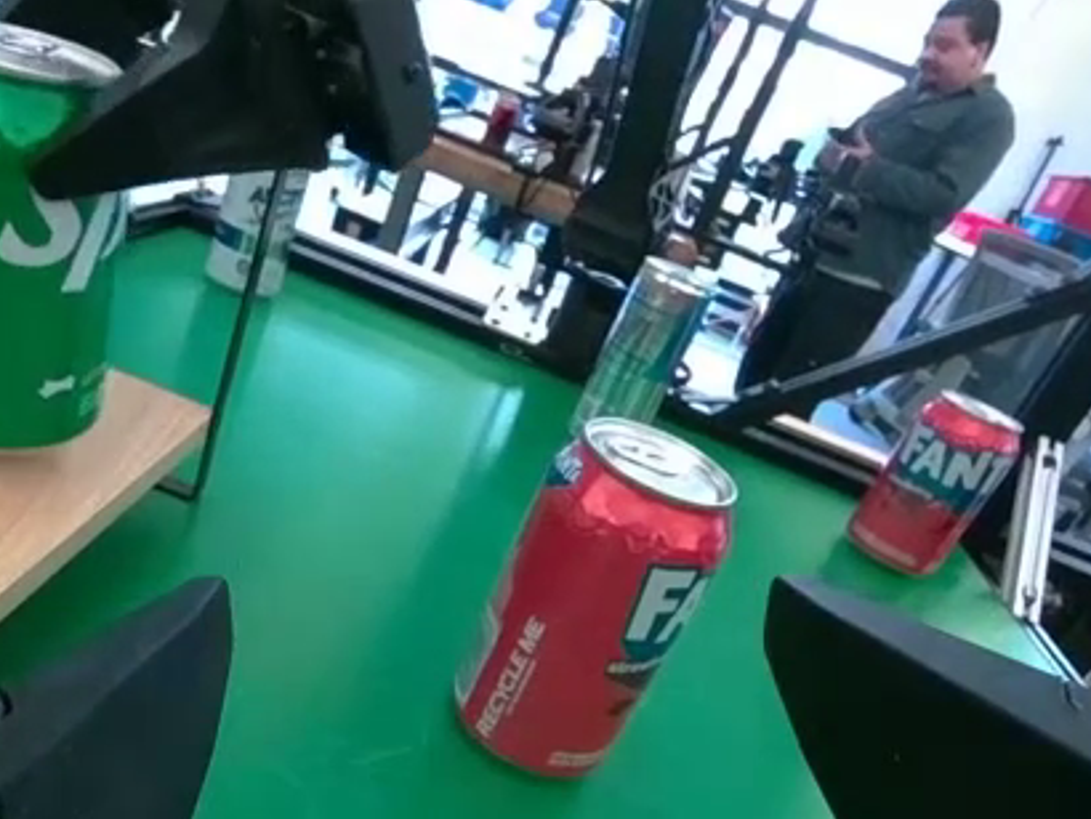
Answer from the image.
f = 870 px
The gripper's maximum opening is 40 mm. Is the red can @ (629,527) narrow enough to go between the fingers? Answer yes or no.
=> No
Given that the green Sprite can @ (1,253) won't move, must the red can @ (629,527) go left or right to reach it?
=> left
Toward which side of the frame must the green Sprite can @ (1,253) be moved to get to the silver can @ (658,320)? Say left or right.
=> right
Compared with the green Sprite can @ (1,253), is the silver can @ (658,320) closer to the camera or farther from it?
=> farther
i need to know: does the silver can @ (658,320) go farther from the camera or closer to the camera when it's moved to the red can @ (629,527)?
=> closer
